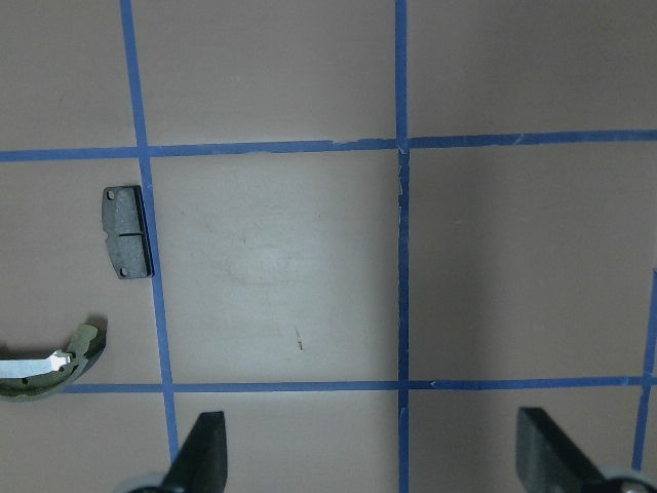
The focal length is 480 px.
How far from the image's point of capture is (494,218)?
0.444 metres

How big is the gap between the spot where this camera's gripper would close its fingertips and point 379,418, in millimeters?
352

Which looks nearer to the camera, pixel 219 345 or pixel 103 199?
pixel 103 199

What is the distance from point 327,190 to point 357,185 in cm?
2.8

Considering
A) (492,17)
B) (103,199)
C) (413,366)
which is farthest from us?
(413,366)

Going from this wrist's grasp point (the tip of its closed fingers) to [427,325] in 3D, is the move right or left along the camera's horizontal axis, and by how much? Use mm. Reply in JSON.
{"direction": "right", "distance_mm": 82}

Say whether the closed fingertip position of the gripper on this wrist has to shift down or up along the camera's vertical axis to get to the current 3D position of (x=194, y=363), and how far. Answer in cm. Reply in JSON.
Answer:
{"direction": "down", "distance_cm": 5.9}

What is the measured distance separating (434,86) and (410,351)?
252 mm

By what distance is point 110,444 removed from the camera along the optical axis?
0.506m

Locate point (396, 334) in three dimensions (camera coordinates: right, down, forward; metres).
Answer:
(0.065, 0.085, 0.471)

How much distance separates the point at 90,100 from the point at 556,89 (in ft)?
1.371

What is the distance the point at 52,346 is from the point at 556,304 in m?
0.504

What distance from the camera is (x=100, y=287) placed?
470mm

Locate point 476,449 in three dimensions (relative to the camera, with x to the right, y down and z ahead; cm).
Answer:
(15.1, 20.9, 49.4)

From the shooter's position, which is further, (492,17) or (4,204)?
(4,204)

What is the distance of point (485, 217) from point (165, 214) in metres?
0.301

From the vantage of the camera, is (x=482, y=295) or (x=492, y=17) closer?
(x=492, y=17)

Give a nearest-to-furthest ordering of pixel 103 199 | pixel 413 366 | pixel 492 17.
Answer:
pixel 492 17 < pixel 103 199 < pixel 413 366

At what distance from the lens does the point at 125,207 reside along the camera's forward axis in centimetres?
44.2

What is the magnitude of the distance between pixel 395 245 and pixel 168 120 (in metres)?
0.239

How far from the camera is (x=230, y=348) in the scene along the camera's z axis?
0.479 m

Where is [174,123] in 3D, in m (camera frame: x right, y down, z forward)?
(-0.144, -0.114, 0.435)

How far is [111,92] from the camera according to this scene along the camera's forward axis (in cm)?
43.1

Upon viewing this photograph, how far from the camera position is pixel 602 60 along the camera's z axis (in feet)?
1.353

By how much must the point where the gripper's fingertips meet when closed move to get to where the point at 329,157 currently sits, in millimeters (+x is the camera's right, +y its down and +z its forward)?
(-15, -141, 277)

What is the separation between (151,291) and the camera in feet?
1.539

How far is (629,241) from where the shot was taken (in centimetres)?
44.4
